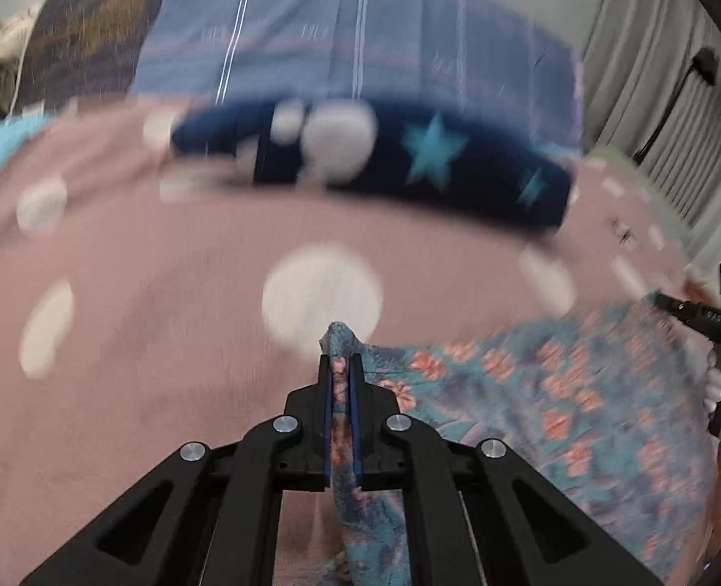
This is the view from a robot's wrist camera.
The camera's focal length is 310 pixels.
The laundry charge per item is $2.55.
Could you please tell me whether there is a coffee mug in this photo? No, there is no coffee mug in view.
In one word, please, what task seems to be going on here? Folding
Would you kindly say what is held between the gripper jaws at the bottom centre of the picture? A blue floral cloth.
Range to the pink blanket at (157,311), in centimeters? Use a full sentence. The camera is separated from the pink blanket at (157,311) by 15 cm.
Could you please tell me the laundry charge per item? $2.55 per item
